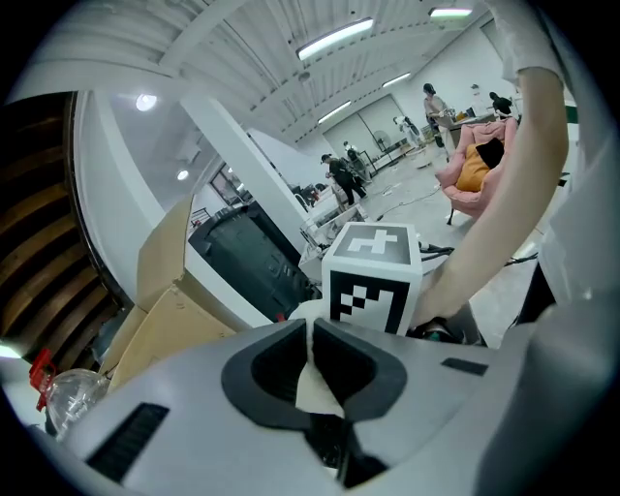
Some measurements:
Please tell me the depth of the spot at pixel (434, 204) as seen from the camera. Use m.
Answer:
1.56 m
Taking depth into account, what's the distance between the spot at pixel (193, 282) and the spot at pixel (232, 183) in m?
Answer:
6.62 m
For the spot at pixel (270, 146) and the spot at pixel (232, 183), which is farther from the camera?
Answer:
the spot at pixel (232, 183)
